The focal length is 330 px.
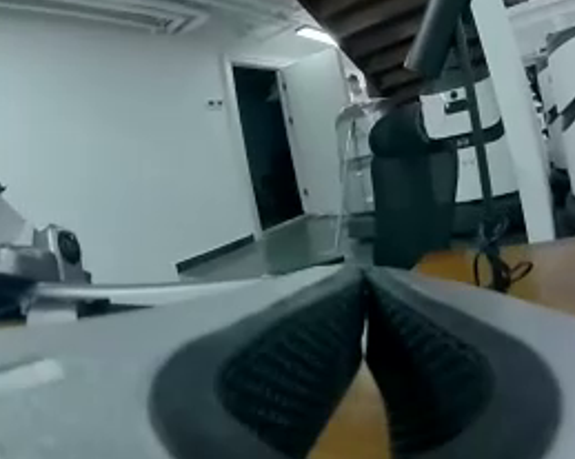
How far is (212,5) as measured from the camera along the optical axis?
113.00 inches

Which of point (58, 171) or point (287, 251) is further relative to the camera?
point (287, 251)

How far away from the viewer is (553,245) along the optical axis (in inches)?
24.72

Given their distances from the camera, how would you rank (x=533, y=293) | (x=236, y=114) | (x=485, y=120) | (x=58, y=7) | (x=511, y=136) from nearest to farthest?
(x=533, y=293)
(x=511, y=136)
(x=485, y=120)
(x=58, y=7)
(x=236, y=114)

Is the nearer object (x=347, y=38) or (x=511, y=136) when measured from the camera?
(x=511, y=136)

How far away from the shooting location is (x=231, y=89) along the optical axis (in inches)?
141.24

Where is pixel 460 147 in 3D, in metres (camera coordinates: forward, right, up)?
(1.848, 1.059, 0.456)

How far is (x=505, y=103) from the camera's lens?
44.22 inches

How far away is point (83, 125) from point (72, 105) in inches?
7.52

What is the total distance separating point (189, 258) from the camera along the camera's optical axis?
11.218ft

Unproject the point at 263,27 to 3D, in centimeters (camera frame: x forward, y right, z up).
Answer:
(369.0, -40.3, 244.0)

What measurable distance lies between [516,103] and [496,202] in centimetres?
86.8

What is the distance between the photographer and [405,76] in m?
2.91

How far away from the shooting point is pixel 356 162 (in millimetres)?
2532

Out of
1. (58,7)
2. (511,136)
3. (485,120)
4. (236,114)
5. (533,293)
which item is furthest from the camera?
(236,114)

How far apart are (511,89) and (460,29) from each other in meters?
1.15

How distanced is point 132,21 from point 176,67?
64.9 centimetres

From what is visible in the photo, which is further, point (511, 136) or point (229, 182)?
point (229, 182)

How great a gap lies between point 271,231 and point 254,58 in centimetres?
208.5

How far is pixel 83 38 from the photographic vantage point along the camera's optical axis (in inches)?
100.61

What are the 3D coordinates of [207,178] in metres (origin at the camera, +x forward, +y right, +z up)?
(3.522, -0.827, 0.494)

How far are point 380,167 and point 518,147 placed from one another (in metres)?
0.60

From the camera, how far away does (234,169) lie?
3736 mm
